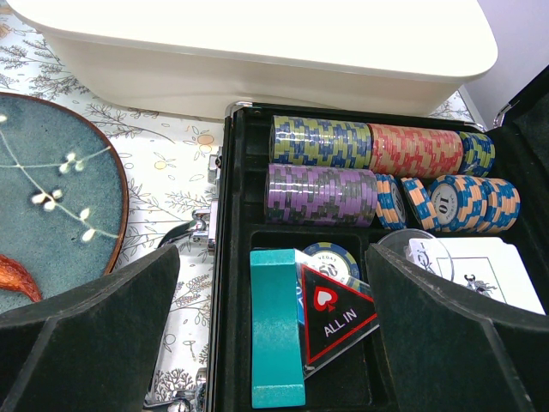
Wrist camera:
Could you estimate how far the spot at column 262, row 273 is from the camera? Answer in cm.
Approximately 18 centimetres.
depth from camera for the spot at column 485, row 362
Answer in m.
Roughly 0.06 metres from the viewpoint.
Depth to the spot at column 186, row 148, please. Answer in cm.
Depth: 26 centimetres.
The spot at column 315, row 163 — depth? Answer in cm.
Estimated at 23 centimetres.
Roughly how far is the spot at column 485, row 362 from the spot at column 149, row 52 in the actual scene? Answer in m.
0.23 metres or so.
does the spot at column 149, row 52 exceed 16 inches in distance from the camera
nope
